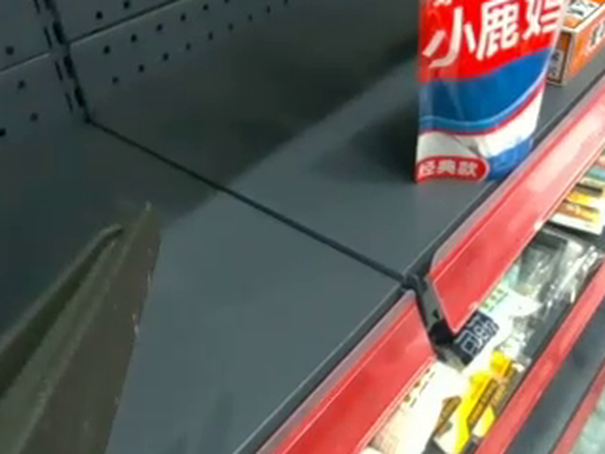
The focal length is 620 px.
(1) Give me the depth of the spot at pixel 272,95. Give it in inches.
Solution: The depth is 19.7 in.
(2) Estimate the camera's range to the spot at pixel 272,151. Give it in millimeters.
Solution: About 440 mm.
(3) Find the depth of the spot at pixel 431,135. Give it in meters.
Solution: About 0.366 m from the camera.
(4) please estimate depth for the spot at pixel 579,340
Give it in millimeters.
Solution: Looks like 1244 mm.
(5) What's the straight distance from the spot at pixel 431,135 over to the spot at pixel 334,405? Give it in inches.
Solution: They're about 6.6 in apart.
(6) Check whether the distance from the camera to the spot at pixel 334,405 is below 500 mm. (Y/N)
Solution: Y.
